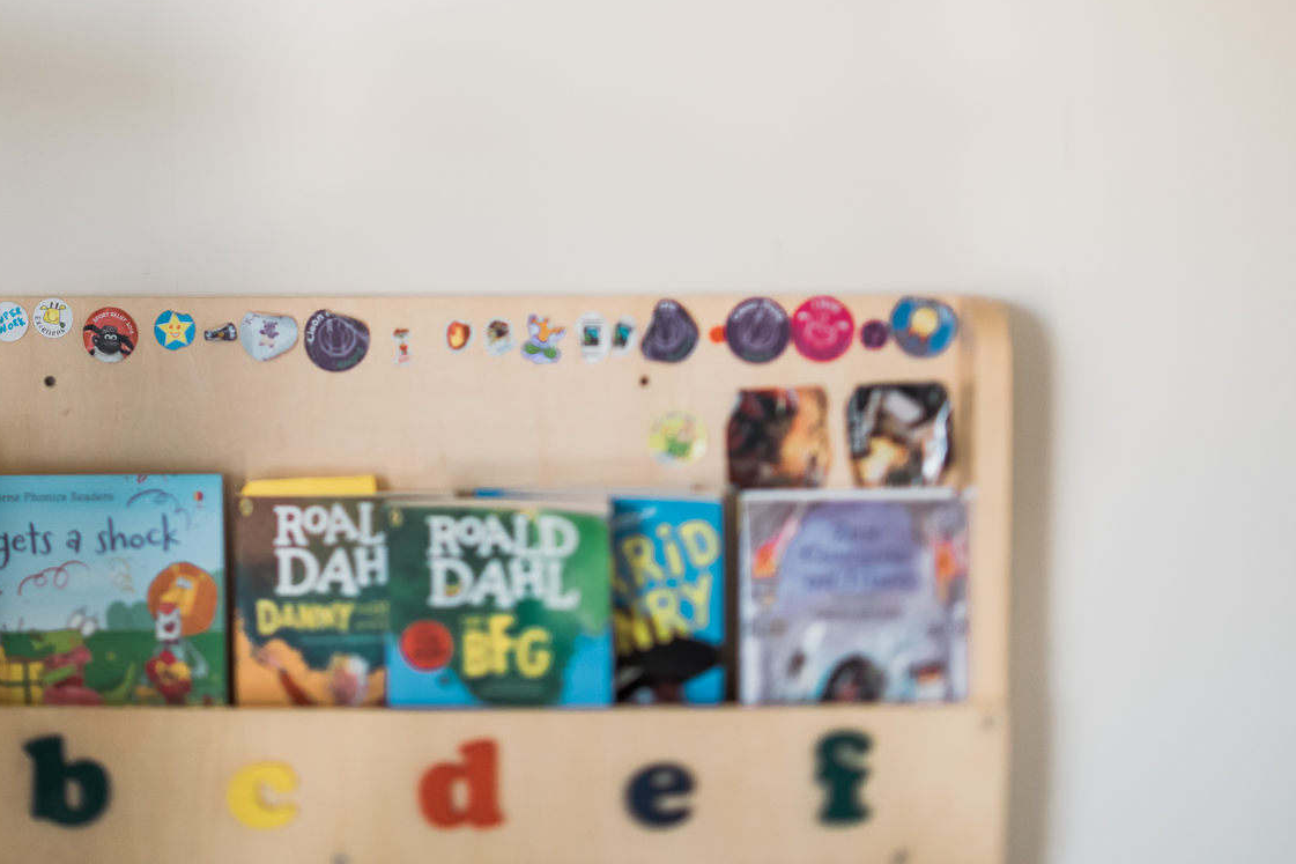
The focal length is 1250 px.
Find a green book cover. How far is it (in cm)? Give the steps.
Position in the image: (500, 603)
Opposite edges: (389, 596), (609, 612)
Size in the image = √((609 − 389)² + (612 − 596)²) = 221 px
Physical size ≈ 12.9 cm
Distance = focal length × physical size ÷ size in the image = 1250 × 12.9 ÷ 221 = 73.0 cm
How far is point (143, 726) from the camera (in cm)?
73.1
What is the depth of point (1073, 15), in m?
0.766
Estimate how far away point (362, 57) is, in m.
0.760
